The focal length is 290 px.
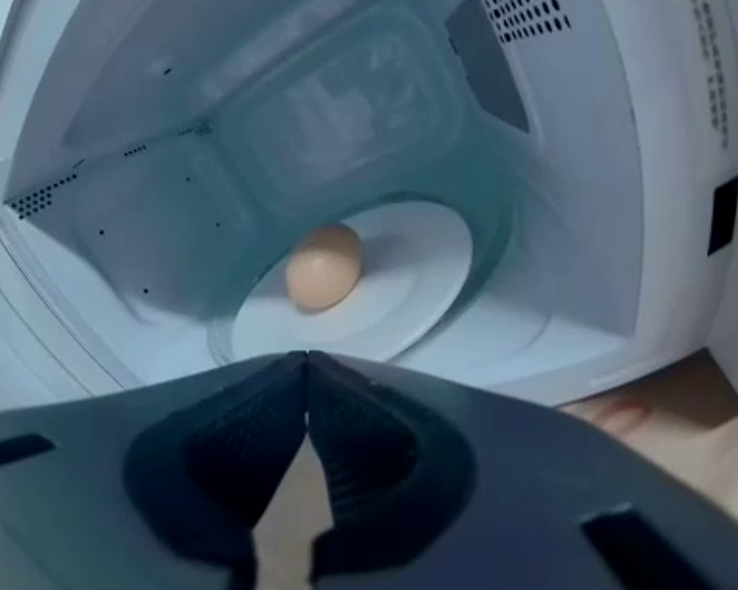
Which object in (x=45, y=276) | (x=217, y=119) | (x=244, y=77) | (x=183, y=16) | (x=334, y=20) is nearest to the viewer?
(x=183, y=16)

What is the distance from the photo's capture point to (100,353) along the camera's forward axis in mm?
161

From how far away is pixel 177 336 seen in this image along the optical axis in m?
0.214

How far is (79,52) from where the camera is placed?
0.151ft

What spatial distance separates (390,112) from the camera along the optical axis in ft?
0.842

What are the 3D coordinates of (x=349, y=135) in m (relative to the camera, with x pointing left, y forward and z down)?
(0.016, 0.277, -0.169)

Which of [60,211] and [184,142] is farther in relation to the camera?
[184,142]

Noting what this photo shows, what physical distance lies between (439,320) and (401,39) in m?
0.254

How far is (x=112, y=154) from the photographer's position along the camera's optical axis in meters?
0.163

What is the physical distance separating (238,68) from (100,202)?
0.181 meters

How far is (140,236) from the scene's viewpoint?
0.197 meters

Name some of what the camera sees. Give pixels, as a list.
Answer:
- white plate (434,242)
- round tan food (324,269)

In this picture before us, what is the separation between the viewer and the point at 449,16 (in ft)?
0.417

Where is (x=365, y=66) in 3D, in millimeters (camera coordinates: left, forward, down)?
(-6, 227, -220)

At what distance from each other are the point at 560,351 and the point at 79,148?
28.7 cm

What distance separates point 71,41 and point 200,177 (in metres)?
0.248

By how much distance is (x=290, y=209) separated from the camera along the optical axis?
34.1cm

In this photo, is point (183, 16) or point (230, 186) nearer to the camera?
point (183, 16)
